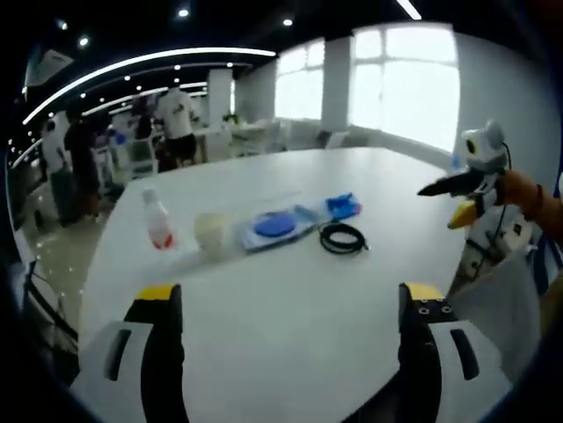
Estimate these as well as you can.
Q1. What's the camera depth reading for the point at (x=413, y=253)? In cm, please. Digits only.
A1. 38.4

Q2. For the log: distance between the point at (x=249, y=160) and the point at (x=290, y=339)? In cm, please. Digits only.
A2. 98.5

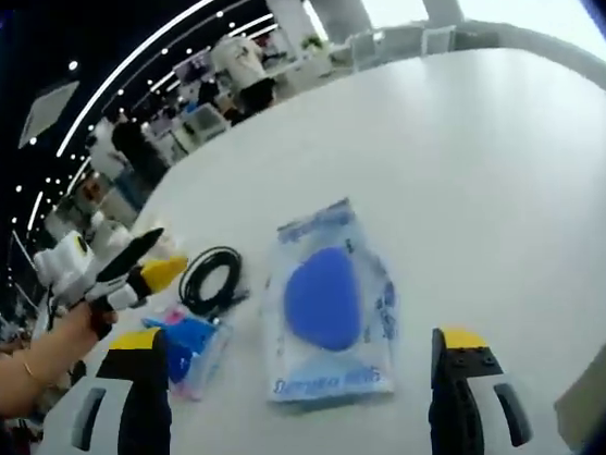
Q3. What's the camera depth reading for the point at (x=205, y=323)? In cm, please. Digits only.
A3. 25.0

Q4. For the log: distance between the point at (x=226, y=161) and the point at (x=235, y=95)? In cm, please. Digits only.
A4. 213.9

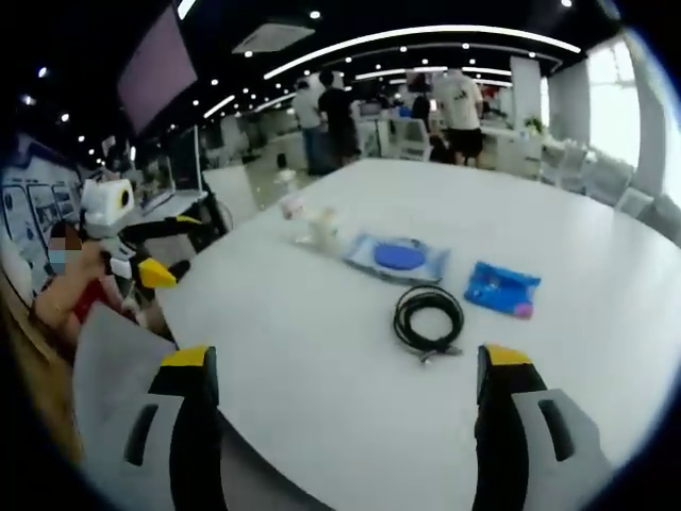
Q5. What's the camera depth reading for the point at (x=302, y=262)? In cm, please. Digits only.
A5. 48.3

Q6. For the log: distance between the point at (x=222, y=384) and the point at (x=302, y=262)? In cm, please. Digits only.
A6. 30.0

